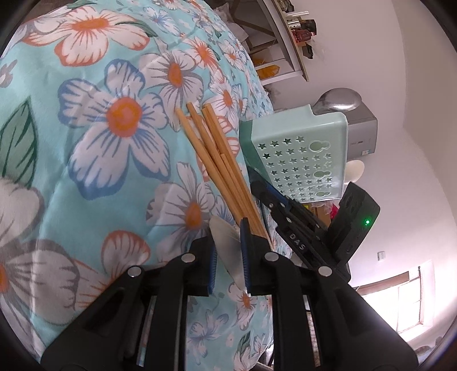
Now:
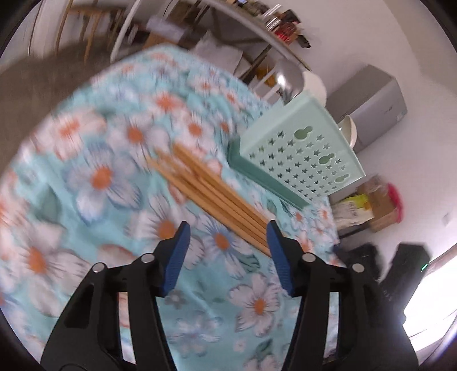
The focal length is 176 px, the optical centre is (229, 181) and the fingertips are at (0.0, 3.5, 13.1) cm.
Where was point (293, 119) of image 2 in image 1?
[318, 131]
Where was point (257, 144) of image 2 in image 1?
[272, 138]
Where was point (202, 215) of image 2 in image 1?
[219, 199]
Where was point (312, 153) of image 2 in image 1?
[313, 165]
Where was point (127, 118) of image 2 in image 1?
[170, 50]
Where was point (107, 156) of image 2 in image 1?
[137, 87]
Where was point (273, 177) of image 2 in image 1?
[267, 172]
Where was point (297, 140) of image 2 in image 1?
[310, 149]
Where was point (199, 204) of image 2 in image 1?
[217, 185]
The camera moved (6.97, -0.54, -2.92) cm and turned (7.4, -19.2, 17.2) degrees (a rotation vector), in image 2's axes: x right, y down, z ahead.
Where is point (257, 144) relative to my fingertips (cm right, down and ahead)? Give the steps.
Match in image 1: (272, 138)
Lens distortion: small
With the camera's turn undone = (272, 138) rotated by (-7.4, 19.2, -17.2) degrees = (326, 136)
Disparity in x = 326 − 257 = 69 px
Pixels from centre = 326 − 229 = 97 px
Depth = (focal length × move right − pixels from centre × move ahead) ÷ disparity = (176 × 6.97 − 97 × (-2.92)) ÷ 69 = (1226.72 − (-283.24)) ÷ 69 = 1509.96 ÷ 69 = 21.9 cm
Right of the camera ≈ 3.6 cm
Down from the camera ≈ -4.7 cm
Offset = (right, down, depth) − fingertips = (3.6, -4.7, 21.9) − (0.0, 3.5, 13.1) = (3.6, -8.2, 8.8) cm
If I closed now, would that point be between the fingertips? no
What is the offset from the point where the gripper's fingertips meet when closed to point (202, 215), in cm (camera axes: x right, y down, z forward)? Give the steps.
Match in image 1: (219, 199)
Lens distortion: small
With the camera's turn undone = (219, 199) rotated by (-7.4, 19.2, -17.2) degrees = (289, 217)
Disparity in x = 289 − 202 = 87 px
Pixels from centre = 289 − 229 = 60 px
Depth = (focal length × move right − pixels from centre × move ahead) ÷ disparity = (176 × 6.97 − 60 × (-2.92)) ÷ 87 = (1226.72 − (-175.2)) ÷ 87 = 1401.92 ÷ 87 = 16.1 cm
Right of the camera ≈ -2.6 cm
Down from the camera ≈ 3.2 cm
Offset = (right, down, depth) − fingertips = (-2.6, 3.2, 16.1) − (0.0, 3.5, 13.1) = (-2.6, -0.3, 3.0) cm
If I closed now, would that point be between the fingertips? no
